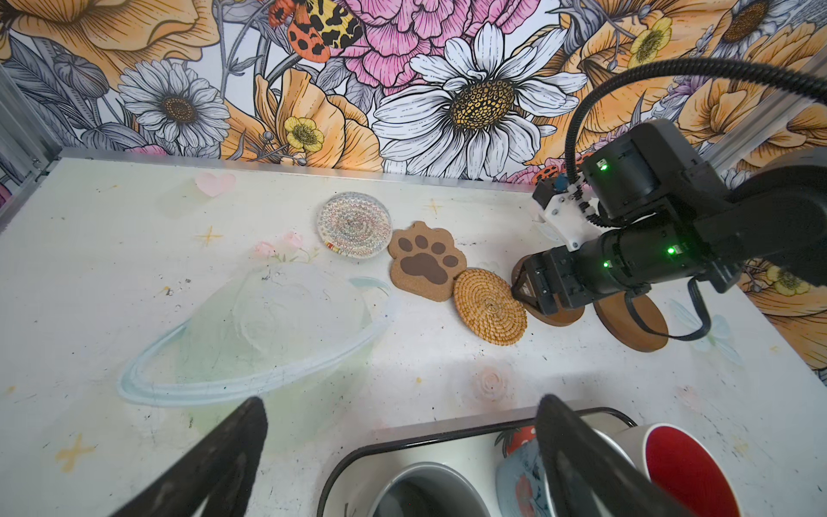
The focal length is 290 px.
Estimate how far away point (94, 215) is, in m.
0.355
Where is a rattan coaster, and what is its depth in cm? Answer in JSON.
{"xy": [492, 313], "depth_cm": 38.4}
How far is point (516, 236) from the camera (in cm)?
49.7
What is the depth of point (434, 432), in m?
0.296
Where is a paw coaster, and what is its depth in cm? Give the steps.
Location: (429, 263)
Opposite edges: (387, 247), (460, 272)
Apparent span = √((460 − 387)² + (272 − 247)²) = 77 px
True span ≈ 11.1 cm
Depth = focal length × true span / apparent span = 290 × 11.1 / 77 = 41.8 cm
